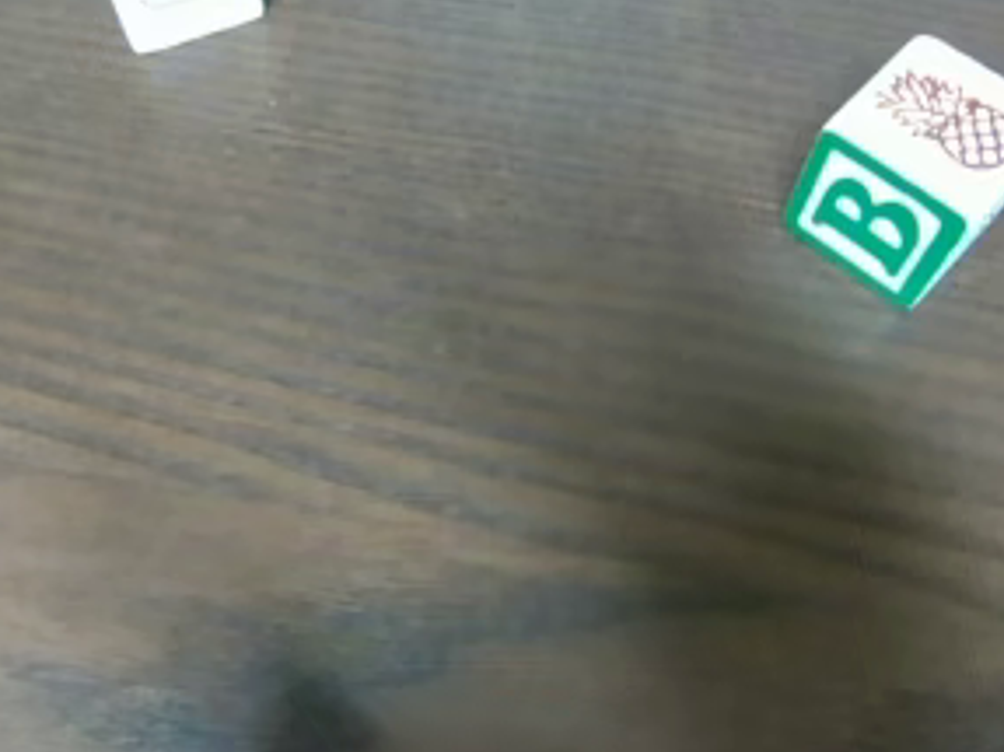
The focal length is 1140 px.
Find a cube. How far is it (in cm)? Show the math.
Position in the image: (935, 141)
Opposite edges: (843, 108), (991, 220)
Apparent size = √((991 − 843)² + (220 − 108)²) = 186 px
True size ≈ 3.1 cm
Depth = focal length × true size / apparent size = 1140 × 3.1 / 186 = 19.0 cm
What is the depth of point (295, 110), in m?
0.237
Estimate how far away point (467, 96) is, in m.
0.238
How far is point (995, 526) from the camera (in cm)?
19.4
